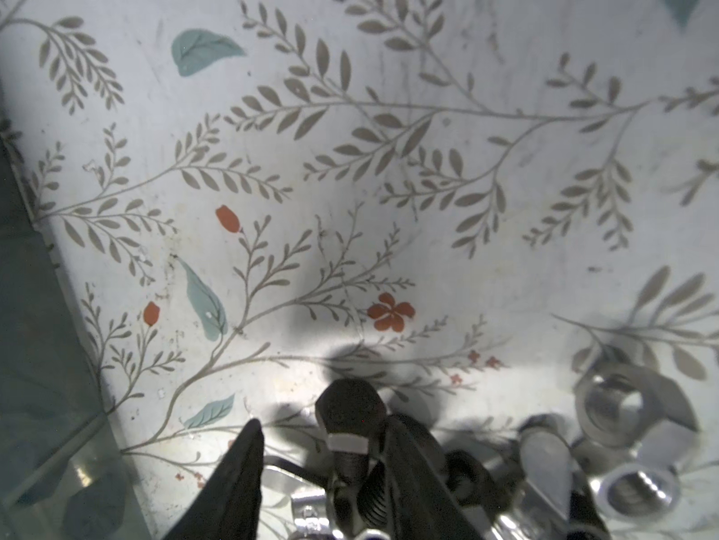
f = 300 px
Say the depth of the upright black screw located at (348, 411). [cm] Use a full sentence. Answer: The distance between the lens and the upright black screw located at (348, 411) is 10.3 cm.
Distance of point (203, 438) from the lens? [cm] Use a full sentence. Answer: The range from the camera to point (203, 438) is 12.7 cm.
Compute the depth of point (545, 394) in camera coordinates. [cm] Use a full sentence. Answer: Measured from the camera, point (545, 394) is 11.4 cm away.
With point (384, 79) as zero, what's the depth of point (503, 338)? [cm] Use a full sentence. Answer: Point (503, 338) is farther from the camera than point (384, 79) by 2.1 cm.
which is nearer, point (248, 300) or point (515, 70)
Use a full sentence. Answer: Measured from the camera, the closer of point (248, 300) and point (515, 70) is point (515, 70).
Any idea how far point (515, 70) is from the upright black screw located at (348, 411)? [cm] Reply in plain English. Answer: Straight-line distance, point (515, 70) to the upright black screw located at (348, 411): 10.7 cm.
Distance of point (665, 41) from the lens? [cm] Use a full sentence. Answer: From the lens, point (665, 41) is about 8.5 cm away.
